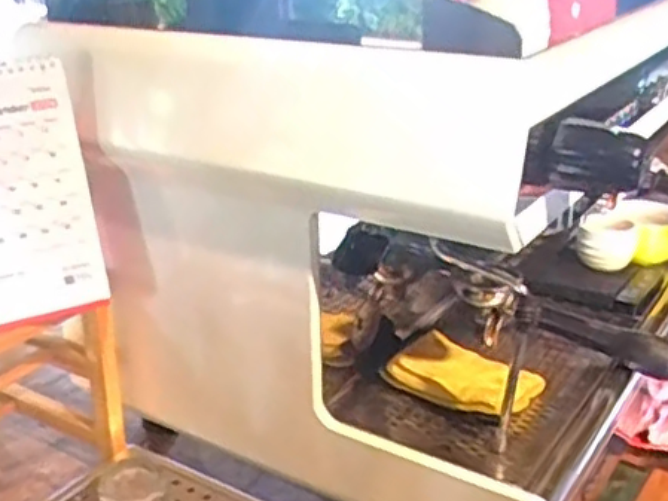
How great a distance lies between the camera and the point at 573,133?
21.97 inches

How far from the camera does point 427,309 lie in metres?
0.871

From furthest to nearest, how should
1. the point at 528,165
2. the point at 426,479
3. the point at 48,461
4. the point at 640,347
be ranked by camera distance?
the point at 48,461 > the point at 640,347 > the point at 426,479 > the point at 528,165

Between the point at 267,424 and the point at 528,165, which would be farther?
the point at 267,424

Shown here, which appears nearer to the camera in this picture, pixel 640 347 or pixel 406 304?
pixel 640 347

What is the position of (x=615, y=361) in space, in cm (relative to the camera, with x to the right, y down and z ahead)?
(25.7, 10.2, 78.4)

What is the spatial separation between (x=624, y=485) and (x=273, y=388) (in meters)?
0.381

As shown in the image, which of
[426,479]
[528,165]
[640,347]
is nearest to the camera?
[528,165]

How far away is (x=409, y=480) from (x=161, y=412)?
0.887ft

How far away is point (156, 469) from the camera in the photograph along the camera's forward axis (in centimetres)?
79.6

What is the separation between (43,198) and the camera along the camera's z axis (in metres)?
0.684

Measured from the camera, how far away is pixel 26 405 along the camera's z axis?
2.856 ft

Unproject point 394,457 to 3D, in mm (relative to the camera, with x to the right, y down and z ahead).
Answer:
(48, 163, 667)

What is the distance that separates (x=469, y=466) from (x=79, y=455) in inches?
17.34

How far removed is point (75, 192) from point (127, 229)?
0.071 metres

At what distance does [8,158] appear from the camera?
66.8 centimetres

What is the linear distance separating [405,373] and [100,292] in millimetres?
273

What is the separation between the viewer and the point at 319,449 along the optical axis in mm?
702

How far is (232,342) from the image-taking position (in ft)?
2.315

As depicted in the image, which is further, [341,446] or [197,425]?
[197,425]

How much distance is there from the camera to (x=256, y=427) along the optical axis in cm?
73.2

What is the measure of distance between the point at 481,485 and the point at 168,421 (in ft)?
1.066

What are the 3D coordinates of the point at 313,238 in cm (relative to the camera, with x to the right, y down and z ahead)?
(-1.6, -0.9, 63.9)
